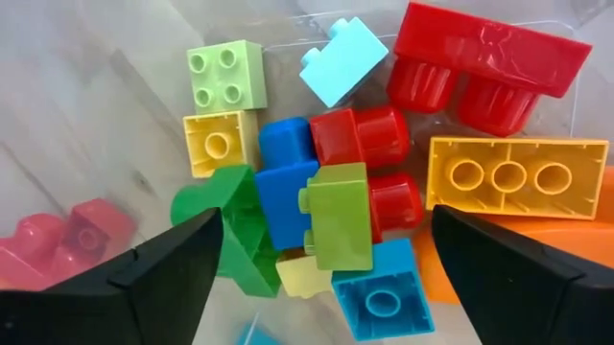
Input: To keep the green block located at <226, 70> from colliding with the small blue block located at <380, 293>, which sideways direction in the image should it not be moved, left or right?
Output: right
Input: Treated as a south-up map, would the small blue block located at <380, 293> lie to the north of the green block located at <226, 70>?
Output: yes
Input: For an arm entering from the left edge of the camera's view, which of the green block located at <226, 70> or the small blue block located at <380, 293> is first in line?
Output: the green block
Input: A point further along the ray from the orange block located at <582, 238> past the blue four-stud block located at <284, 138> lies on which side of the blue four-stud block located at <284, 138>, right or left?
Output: left
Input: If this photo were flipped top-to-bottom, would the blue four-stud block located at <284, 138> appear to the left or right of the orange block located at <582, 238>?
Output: left
